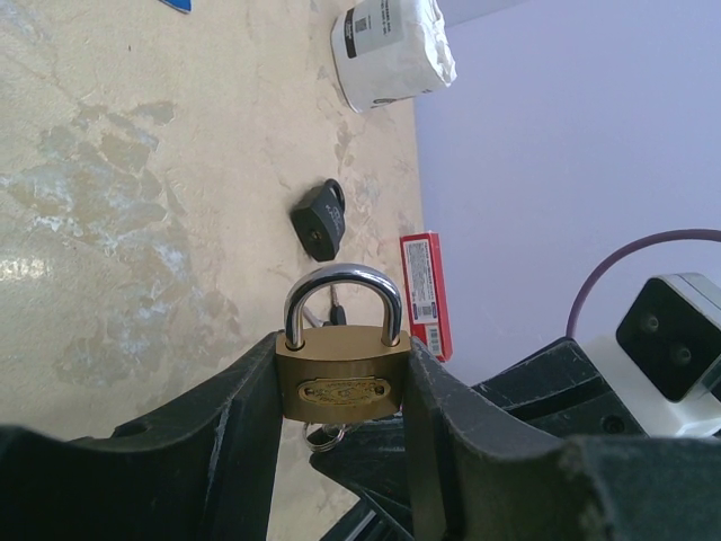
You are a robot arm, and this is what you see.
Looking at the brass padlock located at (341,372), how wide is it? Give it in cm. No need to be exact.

4 cm.

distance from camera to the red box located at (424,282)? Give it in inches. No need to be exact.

25 in.

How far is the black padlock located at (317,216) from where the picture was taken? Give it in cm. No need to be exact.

38 cm.

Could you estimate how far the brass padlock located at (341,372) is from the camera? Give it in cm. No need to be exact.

12 cm.

